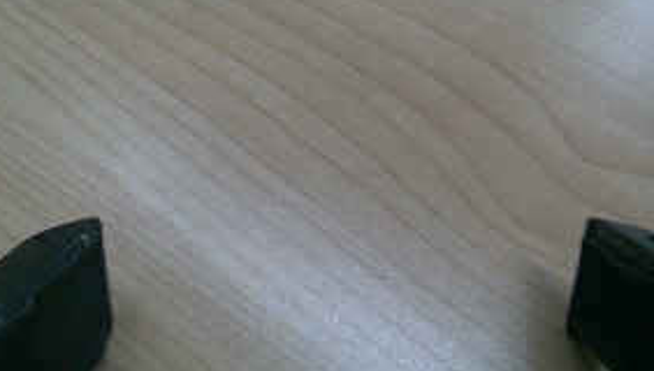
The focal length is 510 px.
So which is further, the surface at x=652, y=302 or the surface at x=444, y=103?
the surface at x=444, y=103

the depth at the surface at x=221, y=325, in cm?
10 cm

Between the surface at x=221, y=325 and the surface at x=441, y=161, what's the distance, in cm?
6 cm

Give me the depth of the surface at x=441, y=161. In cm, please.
12 cm

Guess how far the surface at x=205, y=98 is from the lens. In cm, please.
12 cm

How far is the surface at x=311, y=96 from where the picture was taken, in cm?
13 cm

